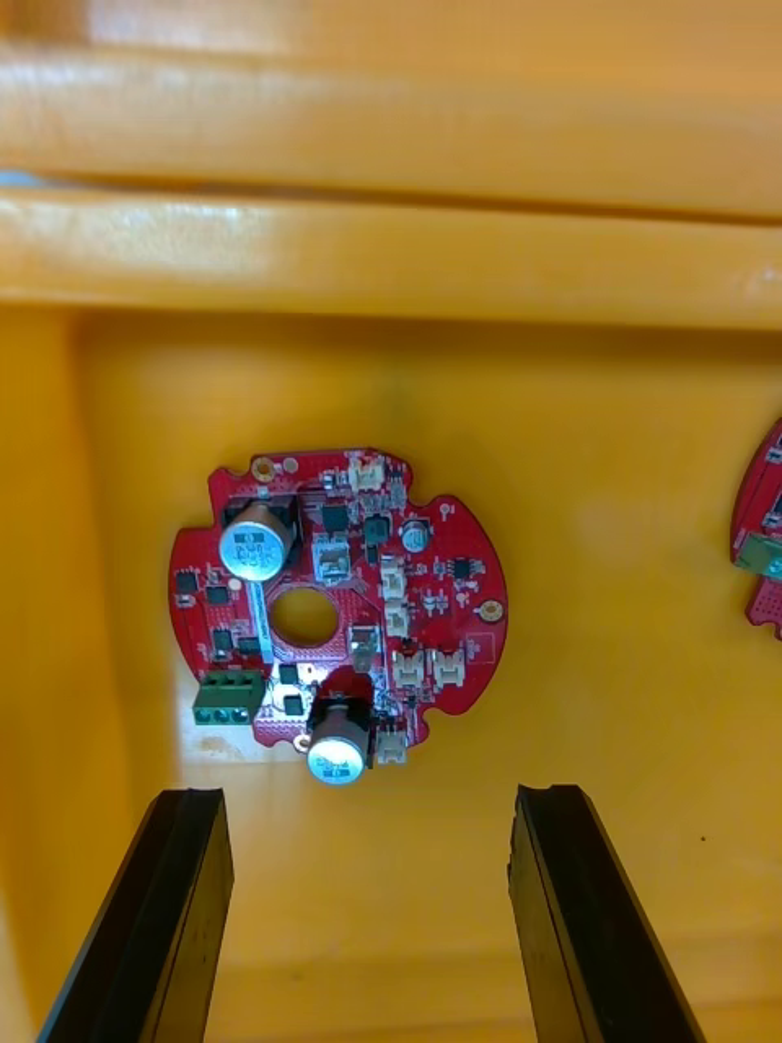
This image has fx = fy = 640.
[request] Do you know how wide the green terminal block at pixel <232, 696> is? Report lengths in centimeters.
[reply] about 1.8 cm
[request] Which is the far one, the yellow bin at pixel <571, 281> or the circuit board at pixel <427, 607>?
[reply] the circuit board
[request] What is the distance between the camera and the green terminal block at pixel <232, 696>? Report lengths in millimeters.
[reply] about 171 mm
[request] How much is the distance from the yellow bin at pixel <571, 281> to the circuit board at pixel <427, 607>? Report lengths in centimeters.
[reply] about 9.6 cm
